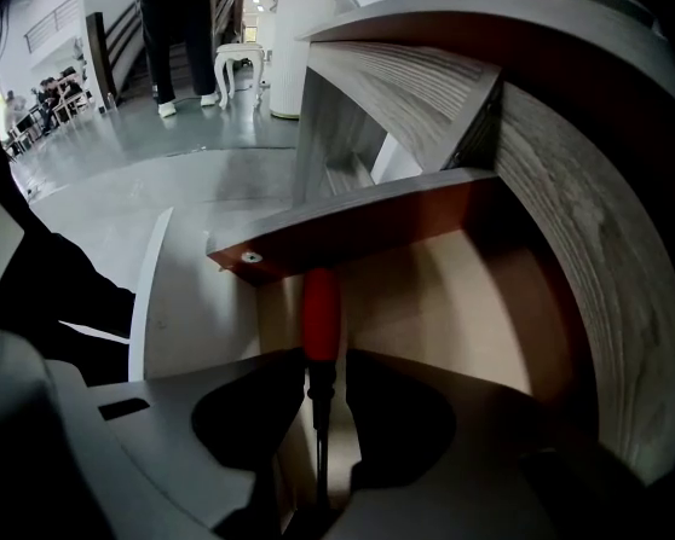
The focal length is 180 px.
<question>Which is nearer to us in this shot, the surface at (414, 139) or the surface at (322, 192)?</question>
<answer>surface at (414, 139)</answer>
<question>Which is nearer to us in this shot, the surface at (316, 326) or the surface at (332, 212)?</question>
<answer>surface at (332, 212)</answer>
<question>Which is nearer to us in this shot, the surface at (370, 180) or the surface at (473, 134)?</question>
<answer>surface at (473, 134)</answer>
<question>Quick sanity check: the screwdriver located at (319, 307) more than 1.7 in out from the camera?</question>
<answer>yes</answer>
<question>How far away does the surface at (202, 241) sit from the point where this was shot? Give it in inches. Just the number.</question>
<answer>3.4</answer>
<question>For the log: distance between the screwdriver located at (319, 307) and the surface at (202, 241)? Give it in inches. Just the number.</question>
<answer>3.1</answer>
